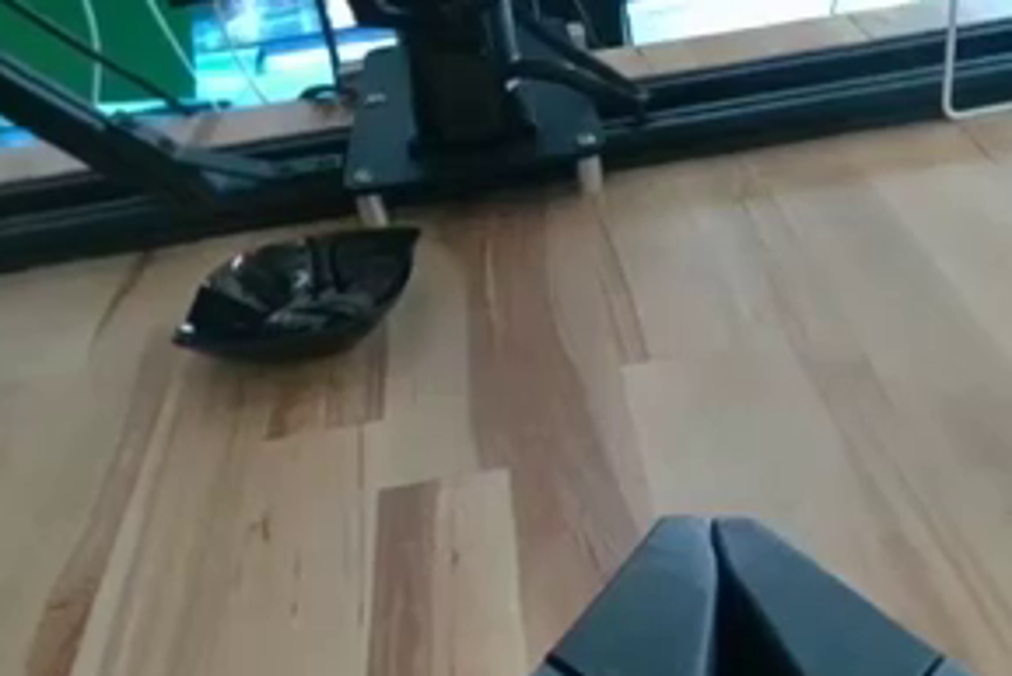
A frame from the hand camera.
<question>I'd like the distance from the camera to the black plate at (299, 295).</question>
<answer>Looks like 45.7 cm.</answer>
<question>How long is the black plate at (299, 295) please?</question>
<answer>I'd guess 8.5 cm.</answer>
